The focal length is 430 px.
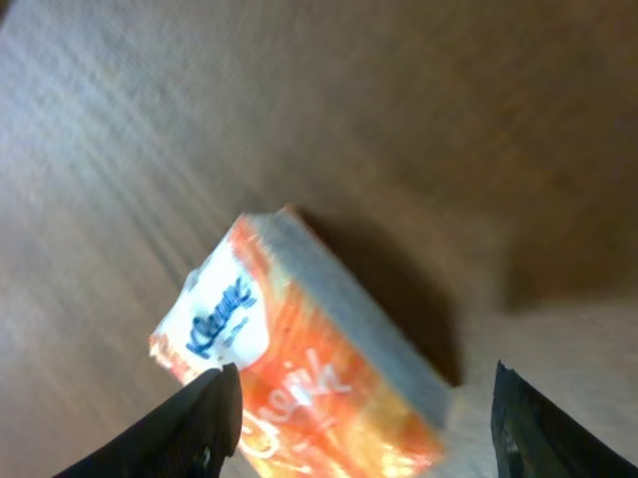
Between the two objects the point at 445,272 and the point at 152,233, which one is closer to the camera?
the point at 445,272

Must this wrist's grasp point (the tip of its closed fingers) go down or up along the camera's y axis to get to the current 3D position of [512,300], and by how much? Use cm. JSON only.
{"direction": "up", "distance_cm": 1.8}

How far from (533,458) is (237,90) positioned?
11.8 centimetres

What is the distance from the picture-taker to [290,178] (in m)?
0.13

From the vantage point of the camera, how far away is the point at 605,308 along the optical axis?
0.10m

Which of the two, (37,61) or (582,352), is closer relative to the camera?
(582,352)

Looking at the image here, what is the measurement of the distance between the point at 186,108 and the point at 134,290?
68mm

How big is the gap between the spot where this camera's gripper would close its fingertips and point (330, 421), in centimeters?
1.3

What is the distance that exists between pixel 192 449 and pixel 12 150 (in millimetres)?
152

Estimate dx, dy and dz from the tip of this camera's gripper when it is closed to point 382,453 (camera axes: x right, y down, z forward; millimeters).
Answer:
(7, 15, 4)

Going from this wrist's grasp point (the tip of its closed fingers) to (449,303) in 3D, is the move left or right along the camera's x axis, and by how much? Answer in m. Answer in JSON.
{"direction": "right", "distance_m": 0.028}

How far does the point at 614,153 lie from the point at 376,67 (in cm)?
6.2

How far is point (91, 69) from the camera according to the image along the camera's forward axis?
0.15 meters

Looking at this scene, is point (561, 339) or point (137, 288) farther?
point (137, 288)

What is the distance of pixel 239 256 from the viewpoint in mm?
110

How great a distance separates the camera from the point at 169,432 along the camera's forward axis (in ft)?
0.22

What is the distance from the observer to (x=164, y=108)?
0.464 feet

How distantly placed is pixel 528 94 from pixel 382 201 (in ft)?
0.15

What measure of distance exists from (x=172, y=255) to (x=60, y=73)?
74 millimetres

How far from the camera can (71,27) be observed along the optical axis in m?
0.15

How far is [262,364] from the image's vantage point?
0.11 metres

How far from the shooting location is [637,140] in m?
0.09

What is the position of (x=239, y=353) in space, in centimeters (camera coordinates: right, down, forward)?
(-2.0, 2.9, 11.2)

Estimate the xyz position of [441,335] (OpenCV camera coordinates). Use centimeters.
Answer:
(3.5, 2.7, 11.9)

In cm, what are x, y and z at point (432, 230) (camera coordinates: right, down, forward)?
(3.1, -0.2, 11.5)
